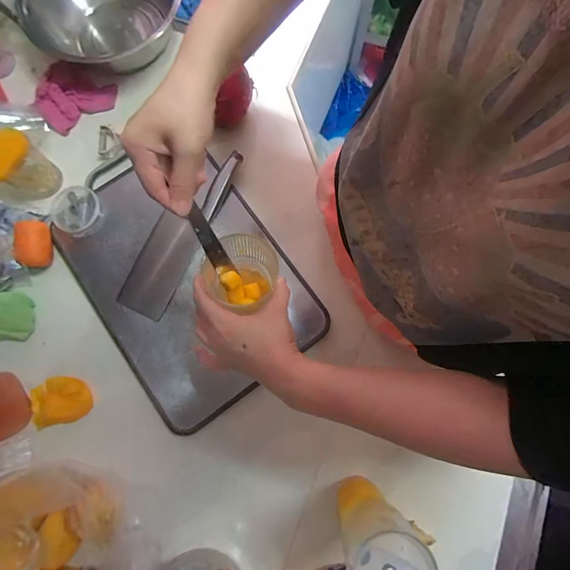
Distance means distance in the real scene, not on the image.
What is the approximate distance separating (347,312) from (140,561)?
1.339 feet

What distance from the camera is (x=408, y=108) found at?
0.23 meters

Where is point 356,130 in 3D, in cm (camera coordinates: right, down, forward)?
(8.4, -18.2, 37.1)

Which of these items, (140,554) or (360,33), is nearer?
(140,554)

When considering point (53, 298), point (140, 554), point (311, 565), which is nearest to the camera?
point (140, 554)

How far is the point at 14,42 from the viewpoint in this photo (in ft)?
2.07

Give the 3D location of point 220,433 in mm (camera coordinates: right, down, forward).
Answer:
(-102, 236, 502)

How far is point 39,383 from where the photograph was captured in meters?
0.51

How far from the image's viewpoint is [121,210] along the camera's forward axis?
54.9 centimetres

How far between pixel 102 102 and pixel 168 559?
30.64 inches

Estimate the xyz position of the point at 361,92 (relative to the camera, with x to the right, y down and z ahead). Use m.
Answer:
(0.351, -0.880, 1.444)

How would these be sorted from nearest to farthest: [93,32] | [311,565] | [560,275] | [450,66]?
1. [560,275]
2. [450,66]
3. [311,565]
4. [93,32]

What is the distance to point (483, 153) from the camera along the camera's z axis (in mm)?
209

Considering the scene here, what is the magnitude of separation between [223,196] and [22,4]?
1.481 ft

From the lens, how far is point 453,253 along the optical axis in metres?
0.24

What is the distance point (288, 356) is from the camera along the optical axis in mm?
315

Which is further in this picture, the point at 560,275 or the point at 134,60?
the point at 134,60

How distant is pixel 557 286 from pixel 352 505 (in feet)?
1.13

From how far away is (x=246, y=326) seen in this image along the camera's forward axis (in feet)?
1.09

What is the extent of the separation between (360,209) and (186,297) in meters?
0.31

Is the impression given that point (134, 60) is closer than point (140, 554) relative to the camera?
No

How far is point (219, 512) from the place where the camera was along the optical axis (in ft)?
1.50

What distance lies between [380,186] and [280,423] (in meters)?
0.39
